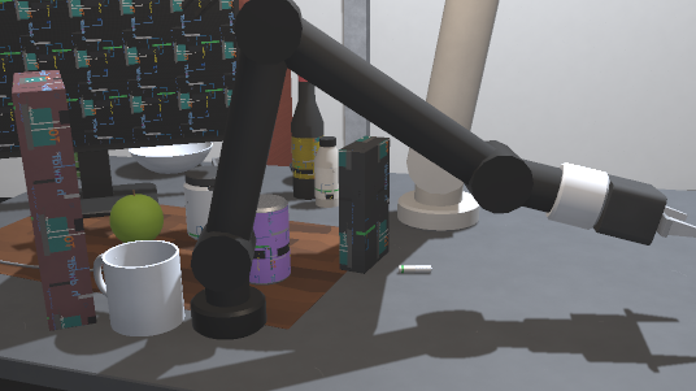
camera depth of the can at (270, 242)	991 millimeters
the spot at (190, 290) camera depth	996 millimeters
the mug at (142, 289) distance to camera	851 millimeters
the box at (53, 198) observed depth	841 millimeters
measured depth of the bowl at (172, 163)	1522 millimeters
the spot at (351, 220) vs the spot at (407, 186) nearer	the spot at (351, 220)
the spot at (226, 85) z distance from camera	1373 millimeters
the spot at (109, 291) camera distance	866 millimeters
